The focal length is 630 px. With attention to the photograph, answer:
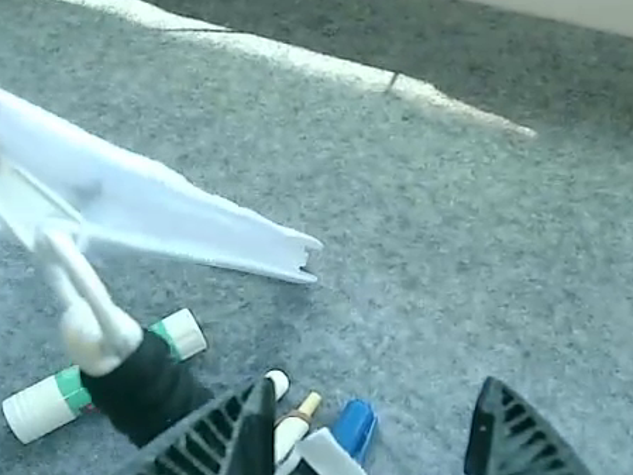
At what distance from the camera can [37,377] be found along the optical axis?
0.271 m

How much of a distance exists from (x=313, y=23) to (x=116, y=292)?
232 mm

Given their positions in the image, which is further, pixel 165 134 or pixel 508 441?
pixel 165 134

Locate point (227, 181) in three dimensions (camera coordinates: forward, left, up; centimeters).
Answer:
(34.2, 4.7, 3.0)

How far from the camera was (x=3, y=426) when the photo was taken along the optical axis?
25.7cm

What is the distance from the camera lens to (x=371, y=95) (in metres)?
0.383

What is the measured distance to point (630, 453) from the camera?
24.2 cm

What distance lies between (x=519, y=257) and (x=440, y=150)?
0.263 feet

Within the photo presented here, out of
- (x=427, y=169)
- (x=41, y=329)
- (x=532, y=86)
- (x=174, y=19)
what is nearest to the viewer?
(x=41, y=329)

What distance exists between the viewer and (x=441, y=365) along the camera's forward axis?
26.8cm

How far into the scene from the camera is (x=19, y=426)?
24.2 cm

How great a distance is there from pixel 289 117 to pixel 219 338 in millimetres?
149

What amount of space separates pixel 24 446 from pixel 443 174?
9.29 inches

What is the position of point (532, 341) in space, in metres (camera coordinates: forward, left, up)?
(0.275, -0.094, -0.046)

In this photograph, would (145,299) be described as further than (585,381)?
Yes

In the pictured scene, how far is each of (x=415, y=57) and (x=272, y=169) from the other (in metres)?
0.129

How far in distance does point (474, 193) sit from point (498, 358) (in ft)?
0.317

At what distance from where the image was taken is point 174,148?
1.174 feet

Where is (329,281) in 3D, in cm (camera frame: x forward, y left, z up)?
(29.8, -0.6, -2.1)

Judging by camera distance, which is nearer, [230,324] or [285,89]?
[230,324]

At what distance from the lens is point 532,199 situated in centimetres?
32.7

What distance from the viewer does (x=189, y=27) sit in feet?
1.410

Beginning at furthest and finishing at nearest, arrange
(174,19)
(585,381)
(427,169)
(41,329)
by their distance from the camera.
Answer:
1. (174,19)
2. (427,169)
3. (41,329)
4. (585,381)
